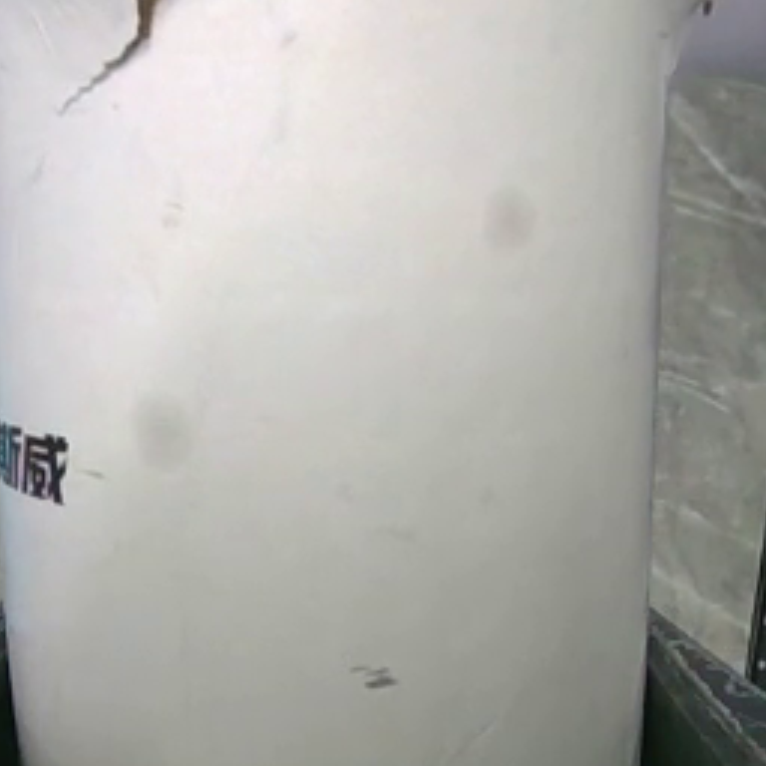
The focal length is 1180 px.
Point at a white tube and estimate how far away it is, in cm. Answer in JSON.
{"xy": [318, 246], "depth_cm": 8.1}
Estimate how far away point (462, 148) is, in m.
0.082
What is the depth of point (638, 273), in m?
0.096
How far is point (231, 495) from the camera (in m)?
0.085
